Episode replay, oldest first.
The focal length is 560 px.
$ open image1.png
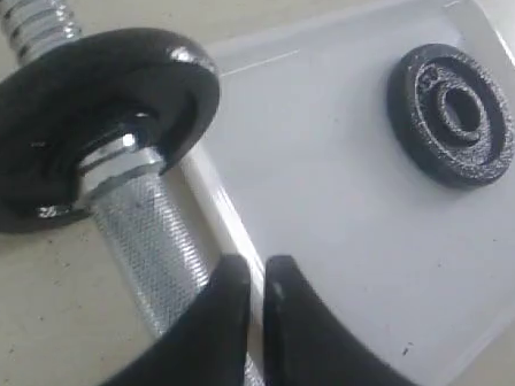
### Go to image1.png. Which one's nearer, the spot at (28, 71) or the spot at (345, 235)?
the spot at (28, 71)

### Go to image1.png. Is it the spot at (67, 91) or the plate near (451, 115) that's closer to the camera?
the spot at (67, 91)

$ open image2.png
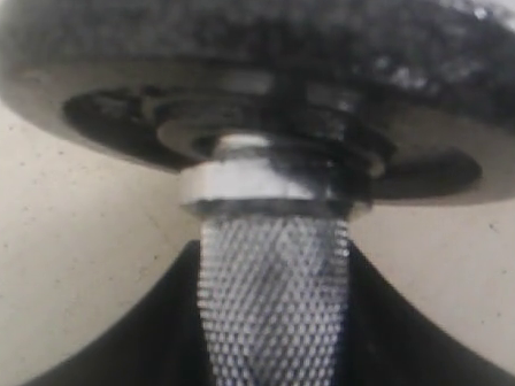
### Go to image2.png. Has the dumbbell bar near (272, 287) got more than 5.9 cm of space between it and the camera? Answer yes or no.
yes

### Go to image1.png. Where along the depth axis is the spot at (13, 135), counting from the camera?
13.9 cm

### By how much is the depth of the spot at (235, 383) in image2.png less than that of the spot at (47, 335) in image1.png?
12.7 cm

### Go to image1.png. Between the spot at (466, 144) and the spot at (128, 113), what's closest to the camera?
the spot at (128, 113)

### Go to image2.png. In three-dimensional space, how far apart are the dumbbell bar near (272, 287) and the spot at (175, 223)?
7.5 cm

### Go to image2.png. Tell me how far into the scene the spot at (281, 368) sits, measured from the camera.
8.3 cm

